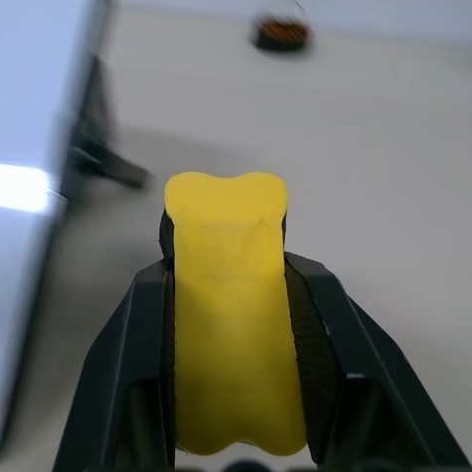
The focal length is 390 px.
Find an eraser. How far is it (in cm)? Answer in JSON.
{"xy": [229, 345], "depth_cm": 8.1}
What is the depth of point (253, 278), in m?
0.087
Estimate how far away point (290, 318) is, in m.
0.085
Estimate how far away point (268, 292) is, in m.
0.086
